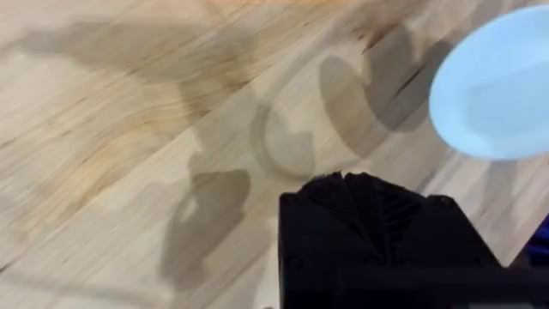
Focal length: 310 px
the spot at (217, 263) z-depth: 11 inches.
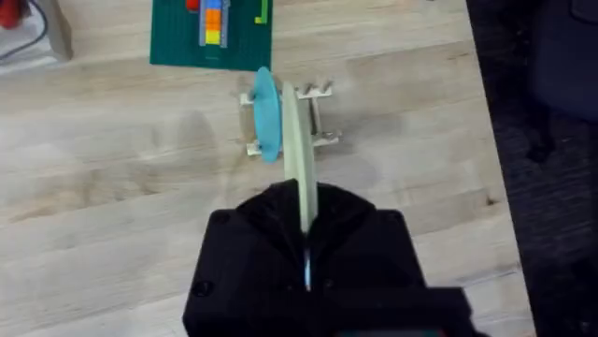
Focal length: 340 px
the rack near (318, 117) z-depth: 19 inches.
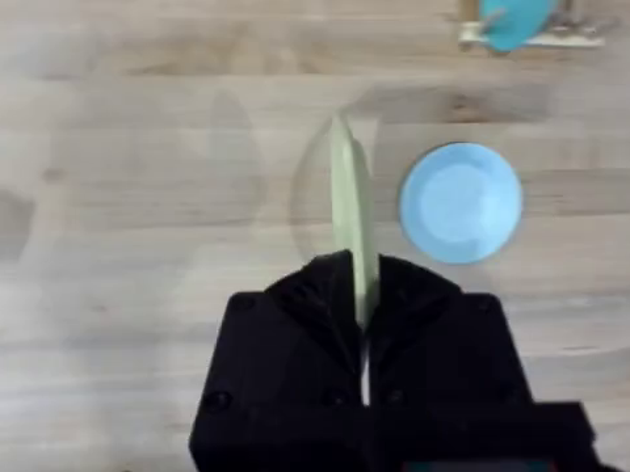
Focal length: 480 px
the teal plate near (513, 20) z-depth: 14 inches.
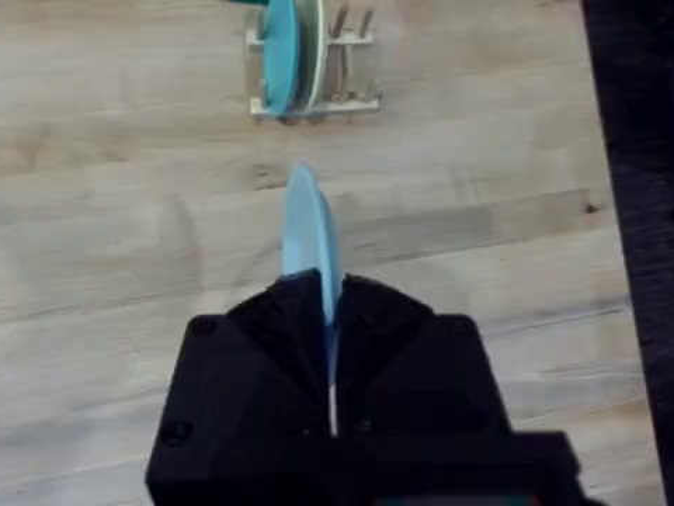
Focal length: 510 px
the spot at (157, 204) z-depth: 19 inches.
